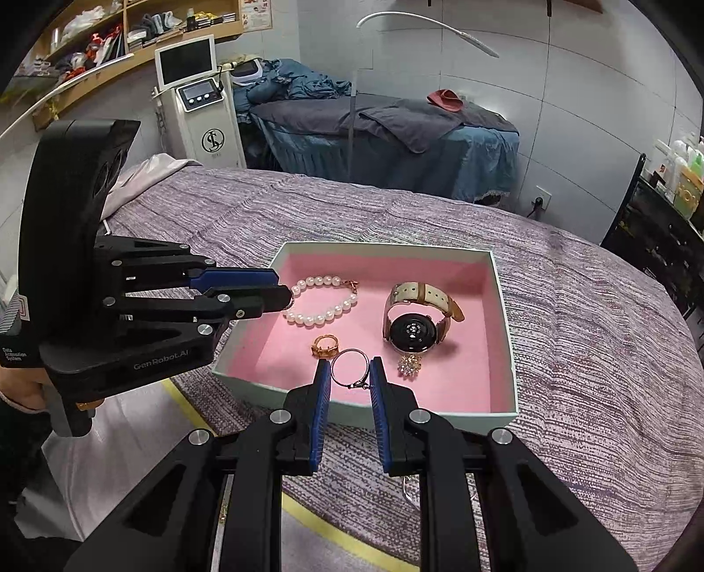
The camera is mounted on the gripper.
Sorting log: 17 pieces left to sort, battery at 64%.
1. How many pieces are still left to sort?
17 pieces
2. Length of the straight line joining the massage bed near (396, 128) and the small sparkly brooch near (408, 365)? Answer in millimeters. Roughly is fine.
737 millimetres
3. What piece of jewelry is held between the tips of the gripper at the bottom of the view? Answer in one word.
Ring
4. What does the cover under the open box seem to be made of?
Woven fabric
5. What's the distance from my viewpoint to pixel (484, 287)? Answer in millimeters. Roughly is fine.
232 millimetres
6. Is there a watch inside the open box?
Yes, there is.
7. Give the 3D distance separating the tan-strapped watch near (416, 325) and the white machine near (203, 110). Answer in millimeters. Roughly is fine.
1491 millimetres
